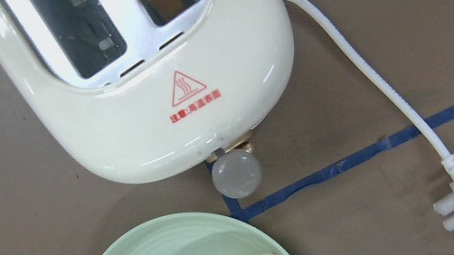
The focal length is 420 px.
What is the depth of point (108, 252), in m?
0.335
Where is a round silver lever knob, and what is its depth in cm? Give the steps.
Location: (238, 174)
Opposite edges: (217, 190), (257, 159)
Span in pixels = √((257 − 217)² + (190 − 159)²) = 51 px
Physical span ≈ 2.5 cm
Distance = focal length × physical span ÷ span in pixels = 420 × 2.5 ÷ 51 = 20.6 cm
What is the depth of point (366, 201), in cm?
34.1
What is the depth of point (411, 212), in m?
0.339
